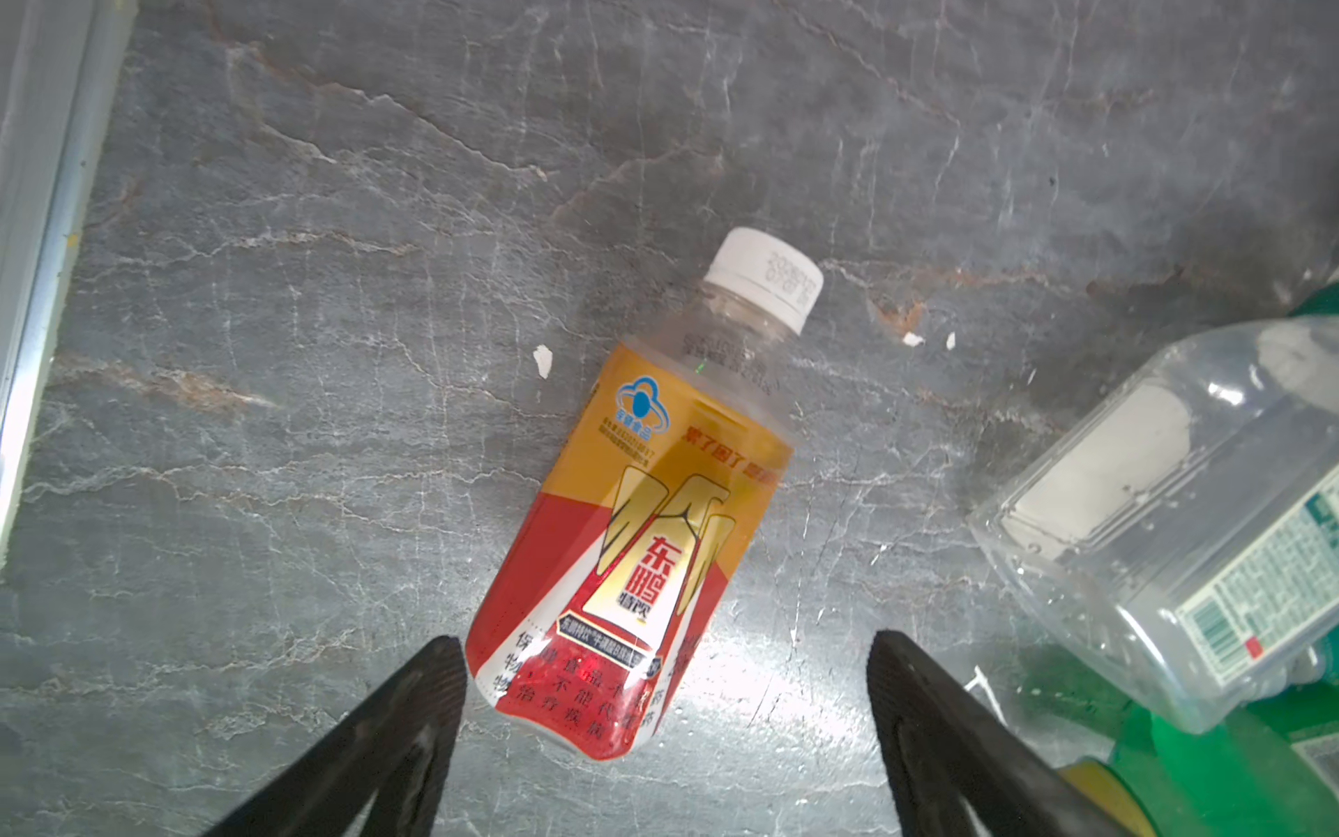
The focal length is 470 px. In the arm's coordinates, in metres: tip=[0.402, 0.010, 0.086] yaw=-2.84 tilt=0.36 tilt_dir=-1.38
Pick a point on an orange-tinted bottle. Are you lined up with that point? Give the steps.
Orange-tinted bottle: pixel (648, 510)
Spot straight below the gripper: (661, 609)
Error right in the picture ≈ -0.003 m
Error up in the picture ≈ 0.024 m
Picture right, in the arm's axes = (cos(yaw), sin(yaw)) = (cos(-2.84), sin(-2.84)) = (-0.955, -0.297)
Picture up, in the arm's axes = (-sin(yaw), cos(yaw)) = (0.297, -0.955)
Move = error right × picture right + error up × picture up = -0.003 × (-0.955, -0.297) + 0.024 × (0.297, -0.955) = (0.010, -0.022) m
Goal = tip + move = (0.402, 0.010) + (0.010, -0.022) = (0.412, -0.012) m
Length of the move = √(0.010² + (-0.022)²) = 0.024 m
Lined up (within 0.02 m)? 0.024 ≥ 0.02, so no
